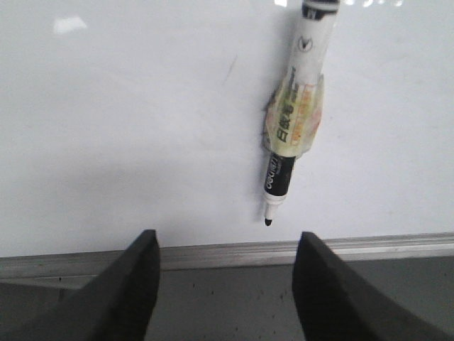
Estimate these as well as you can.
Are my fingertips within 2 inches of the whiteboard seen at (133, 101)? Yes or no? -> No.
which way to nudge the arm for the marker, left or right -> right
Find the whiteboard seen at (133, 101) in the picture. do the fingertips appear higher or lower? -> Lower.
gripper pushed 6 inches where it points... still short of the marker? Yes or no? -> No.
